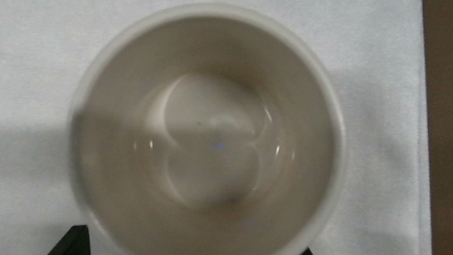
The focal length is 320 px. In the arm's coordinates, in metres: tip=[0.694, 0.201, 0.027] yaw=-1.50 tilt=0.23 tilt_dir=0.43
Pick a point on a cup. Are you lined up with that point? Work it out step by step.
Cup: at (208, 145)
Going straight down, the gripper lands at: (184, 228)
Offset right in the picture ≈ 0.011 m
Offset up in the picture ≈ 0.041 m
Picture right, in the arm's axes = (cos(yaw), sin(yaw)) = (cos(-1.50), sin(-1.50)) = (0.071, -0.997)
Picture up, in the arm's axes = (-sin(yaw), cos(yaw)) = (0.997, 0.071)
Move = offset right * picture right + offset up * picture up = 0.011 * (0.071, -0.997) + 0.041 * (0.997, 0.071) = (0.042, -0.008) m
New position = tip + move = (0.694, 0.201) + (0.042, -0.008) = (0.736, 0.193) m
Distance to move = sqrt(0.042^2 + (-0.008)^2) = 0.043 m
Lined up (within 0.02 m)? 0.043 >= 0.02, so no
